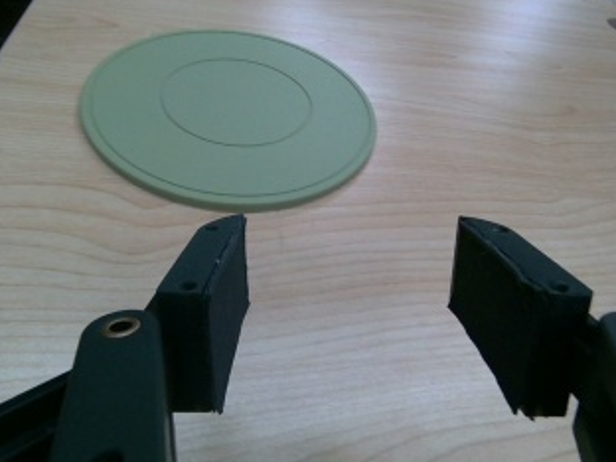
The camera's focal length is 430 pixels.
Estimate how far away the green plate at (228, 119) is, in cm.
22.6
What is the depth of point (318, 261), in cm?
18.2
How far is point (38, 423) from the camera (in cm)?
6.3
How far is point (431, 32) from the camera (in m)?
0.355
